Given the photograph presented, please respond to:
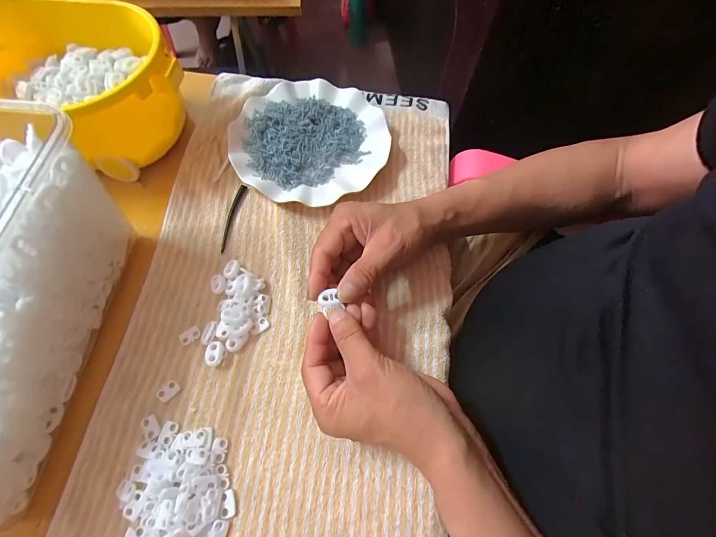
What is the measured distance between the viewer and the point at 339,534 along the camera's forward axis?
0.255m

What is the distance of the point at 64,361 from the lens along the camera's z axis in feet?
0.880

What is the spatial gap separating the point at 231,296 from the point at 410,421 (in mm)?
203

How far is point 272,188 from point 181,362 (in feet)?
0.640

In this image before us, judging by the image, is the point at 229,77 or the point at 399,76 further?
the point at 399,76

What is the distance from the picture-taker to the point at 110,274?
1.036 feet

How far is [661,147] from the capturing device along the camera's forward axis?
300mm

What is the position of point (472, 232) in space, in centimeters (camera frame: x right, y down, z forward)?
(11.5, -3.6, 33.8)

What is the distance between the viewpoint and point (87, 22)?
1.224ft

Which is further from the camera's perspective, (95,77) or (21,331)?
(95,77)

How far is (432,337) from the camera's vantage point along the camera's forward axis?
0.320 meters

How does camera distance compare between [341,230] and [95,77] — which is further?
[95,77]

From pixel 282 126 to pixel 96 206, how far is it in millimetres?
211

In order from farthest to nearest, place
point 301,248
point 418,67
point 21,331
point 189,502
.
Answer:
1. point 418,67
2. point 301,248
3. point 189,502
4. point 21,331

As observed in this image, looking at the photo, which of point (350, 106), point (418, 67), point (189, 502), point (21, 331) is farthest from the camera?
point (418, 67)

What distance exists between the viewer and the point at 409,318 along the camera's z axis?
0.322 metres

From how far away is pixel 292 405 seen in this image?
29.0 cm

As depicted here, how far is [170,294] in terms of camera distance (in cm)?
33.1

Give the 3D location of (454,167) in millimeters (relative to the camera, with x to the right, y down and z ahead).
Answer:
(127, -133, 440)

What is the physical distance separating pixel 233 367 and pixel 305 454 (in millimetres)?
98

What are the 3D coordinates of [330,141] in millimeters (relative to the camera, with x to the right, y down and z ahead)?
(-33, -153, 402)

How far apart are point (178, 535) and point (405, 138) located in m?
0.447

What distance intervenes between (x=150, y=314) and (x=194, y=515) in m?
0.176
